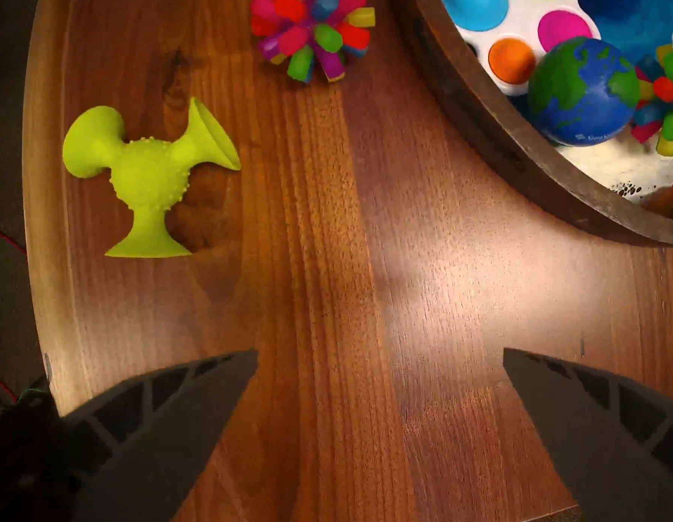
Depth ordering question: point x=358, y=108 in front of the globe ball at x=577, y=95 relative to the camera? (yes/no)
No
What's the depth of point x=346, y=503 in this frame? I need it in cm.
25.3 cm
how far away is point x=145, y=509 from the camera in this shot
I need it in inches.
2.7 in
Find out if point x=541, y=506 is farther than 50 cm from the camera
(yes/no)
No
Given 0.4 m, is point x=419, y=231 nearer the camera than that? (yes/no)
Yes
